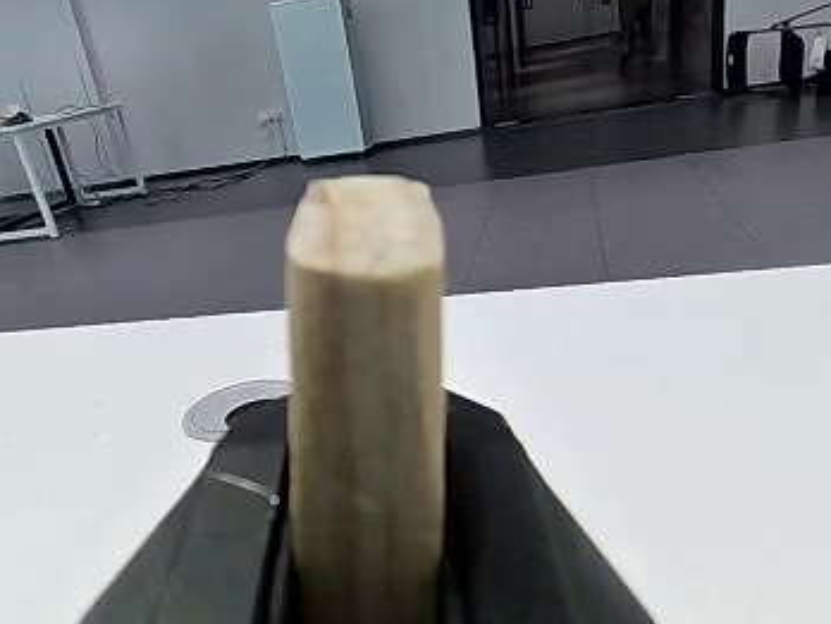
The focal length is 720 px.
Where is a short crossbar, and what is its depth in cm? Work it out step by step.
Position in the image: (364, 436)
Opposite edges: (290, 533), (442, 533)
Span in pixels = 442 − 290 = 152 px
Real span ≈ 1.2 cm
Depth = focal length × real span / span in pixels = 720 × 1.2 / 152 = 5.7 cm
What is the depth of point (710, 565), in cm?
20.9
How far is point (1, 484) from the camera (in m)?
0.323
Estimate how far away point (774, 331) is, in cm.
32.9
